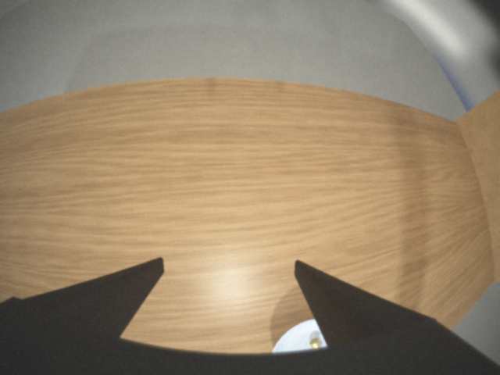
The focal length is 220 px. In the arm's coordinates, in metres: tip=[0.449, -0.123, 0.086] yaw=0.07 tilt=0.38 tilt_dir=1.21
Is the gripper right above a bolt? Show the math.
Bolt: pixel (315, 343)
Going straight down, the gripper lands at: (216, 263)
Offset right in the picture ≈ 0.134 m
Offset up in the picture ≈ -0.122 m
Picture right, in the arm's axes = (cos(yaw), sin(yaw)) = (cos(0.07), sin(0.07)) = (0.998, 0.070)
Picture up, in the arm's axes = (-sin(yaw), cos(yaw)) = (-0.070, 0.998)
Move = offset right × picture right + offset up × picture up = 0.134 × (0.998, 0.070) + (-0.122) × (-0.070, 0.998) = (0.142, -0.112) m
New position = tip + move = (0.449, -0.123) + (0.142, -0.112) = (0.591, -0.235) m
Length of the move = √(0.142² + (-0.112)²) = 0.181 m
Lined up (within 0.02 m)? 0.181 ≥ 0.02, so no
